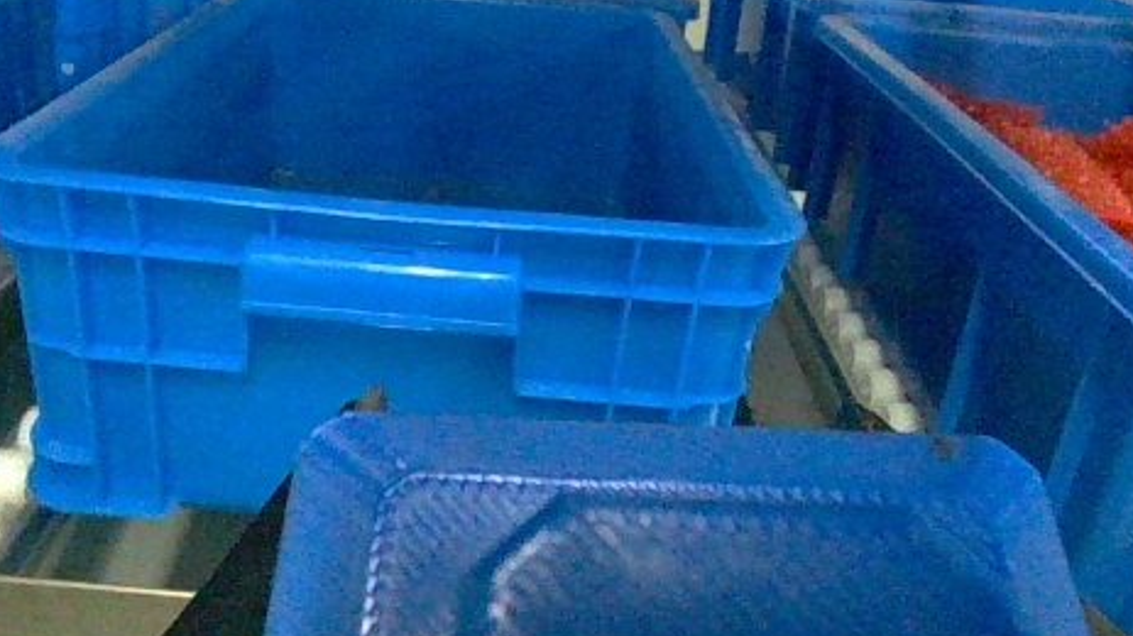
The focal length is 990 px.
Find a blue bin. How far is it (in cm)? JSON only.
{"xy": [314, 275], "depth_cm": 35.7}
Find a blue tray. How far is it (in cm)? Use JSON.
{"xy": [1048, 341], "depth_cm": 41.1}
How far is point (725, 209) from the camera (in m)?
0.448
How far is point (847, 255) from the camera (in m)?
0.673
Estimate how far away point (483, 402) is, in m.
0.397
